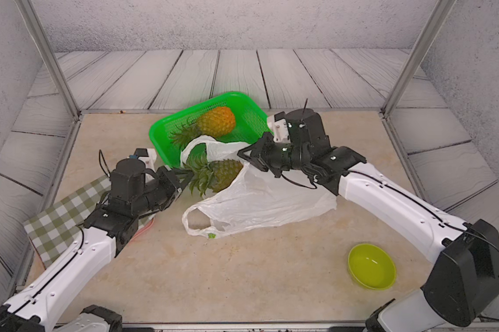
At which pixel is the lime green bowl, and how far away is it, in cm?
(371, 267), 85.4 cm
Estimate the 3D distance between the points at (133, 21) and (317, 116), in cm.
66.1
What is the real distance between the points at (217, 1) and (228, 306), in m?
0.822
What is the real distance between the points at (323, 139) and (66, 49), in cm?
86.5
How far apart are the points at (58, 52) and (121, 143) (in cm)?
35.8
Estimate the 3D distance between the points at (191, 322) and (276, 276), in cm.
23.8
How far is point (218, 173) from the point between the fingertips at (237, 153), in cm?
7.4
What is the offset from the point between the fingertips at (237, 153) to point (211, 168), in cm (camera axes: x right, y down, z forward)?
-6.5, 3.7, 1.9
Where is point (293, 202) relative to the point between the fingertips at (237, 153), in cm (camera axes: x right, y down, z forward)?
13.9, 12.0, 1.3
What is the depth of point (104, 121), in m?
1.226
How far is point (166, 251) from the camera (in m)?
0.896
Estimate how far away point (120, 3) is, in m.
0.959
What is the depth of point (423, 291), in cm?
48.3
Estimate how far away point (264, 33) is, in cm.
104.4
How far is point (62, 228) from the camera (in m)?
0.937
